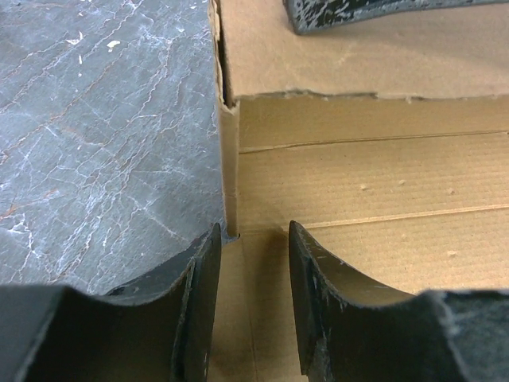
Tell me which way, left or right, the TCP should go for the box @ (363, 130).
right
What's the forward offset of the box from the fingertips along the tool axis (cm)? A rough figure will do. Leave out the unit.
6
